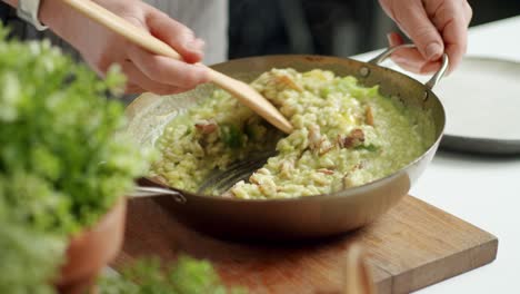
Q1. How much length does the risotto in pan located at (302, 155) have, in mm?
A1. about 266 millimetres

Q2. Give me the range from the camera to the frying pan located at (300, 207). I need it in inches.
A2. about 42 inches

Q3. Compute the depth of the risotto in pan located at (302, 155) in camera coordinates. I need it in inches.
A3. about 48 inches

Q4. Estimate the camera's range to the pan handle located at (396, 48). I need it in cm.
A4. about 136 centimetres

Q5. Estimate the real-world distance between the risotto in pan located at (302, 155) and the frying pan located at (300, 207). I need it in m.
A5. about 0.15 metres

